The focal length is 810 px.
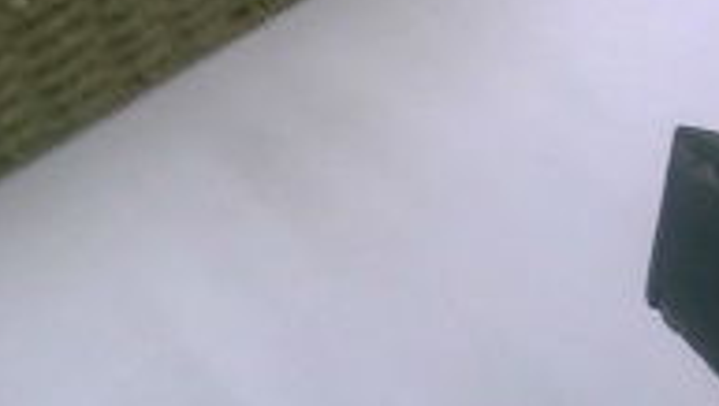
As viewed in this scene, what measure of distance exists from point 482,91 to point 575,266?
0.07 m

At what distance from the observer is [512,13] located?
0.31 meters

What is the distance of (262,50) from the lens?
295 mm

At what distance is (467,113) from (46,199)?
0.14 m

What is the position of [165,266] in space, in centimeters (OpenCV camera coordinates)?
(-6.0, 1.9, 24.7)

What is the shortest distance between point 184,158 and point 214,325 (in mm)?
62

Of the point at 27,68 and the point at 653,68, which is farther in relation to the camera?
the point at 653,68

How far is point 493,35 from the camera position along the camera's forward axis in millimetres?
304

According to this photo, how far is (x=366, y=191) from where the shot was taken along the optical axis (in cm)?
26.5

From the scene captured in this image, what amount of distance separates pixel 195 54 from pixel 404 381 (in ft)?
0.45

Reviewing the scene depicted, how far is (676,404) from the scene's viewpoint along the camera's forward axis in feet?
0.76

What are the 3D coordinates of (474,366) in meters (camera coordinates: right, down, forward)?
(0.031, 0.044, 0.235)

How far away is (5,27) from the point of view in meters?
0.22

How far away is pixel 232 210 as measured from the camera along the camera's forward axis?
0.26 m

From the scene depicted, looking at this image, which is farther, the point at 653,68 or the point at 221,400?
the point at 653,68

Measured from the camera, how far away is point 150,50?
0.881 ft

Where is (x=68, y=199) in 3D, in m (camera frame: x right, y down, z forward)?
(-0.096, -0.001, 0.258)

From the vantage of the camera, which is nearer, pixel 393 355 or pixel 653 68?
pixel 393 355

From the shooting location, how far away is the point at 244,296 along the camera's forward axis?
0.24 metres

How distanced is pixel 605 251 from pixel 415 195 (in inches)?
2.28

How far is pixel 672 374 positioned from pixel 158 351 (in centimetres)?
14.1
